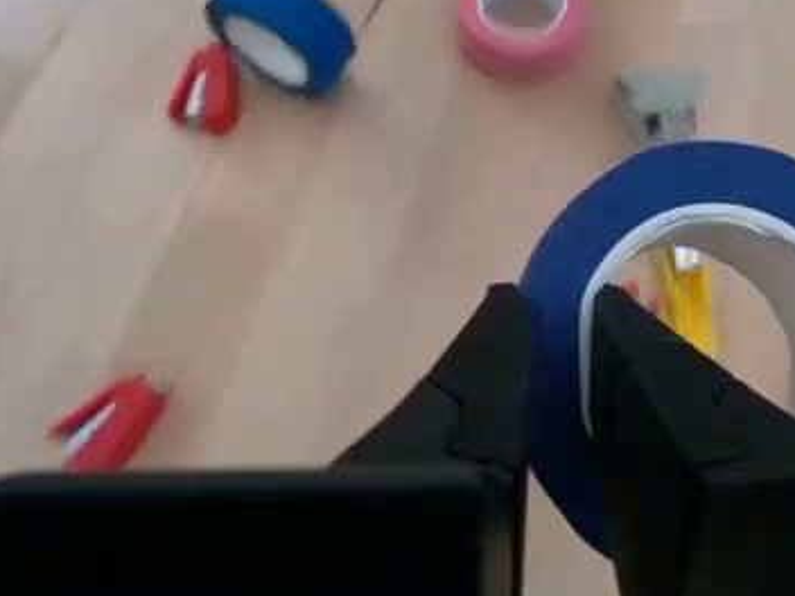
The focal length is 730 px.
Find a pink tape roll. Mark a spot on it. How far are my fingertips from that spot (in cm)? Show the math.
Where the fingertips would meet: pixel (560, 321), depth ≈ 10.9 cm
Pink tape roll: pixel (527, 50), depth ≈ 32.7 cm
Forward = object depth - fingertip depth = 32.7 - 10.9 = 21.8 cm
Right of the fingertips ≈ 0.7 cm
Down from the fingertips ≈ -8.4 cm
Total distance = √(forward² + right² + down²) = √(21.8² + 0.7² + (-8.4)²) = 23.4 cm
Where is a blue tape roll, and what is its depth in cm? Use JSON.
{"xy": [285, 32], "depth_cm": 28.8}
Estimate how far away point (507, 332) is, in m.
0.087
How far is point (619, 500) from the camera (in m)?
0.083
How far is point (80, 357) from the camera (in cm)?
29.4
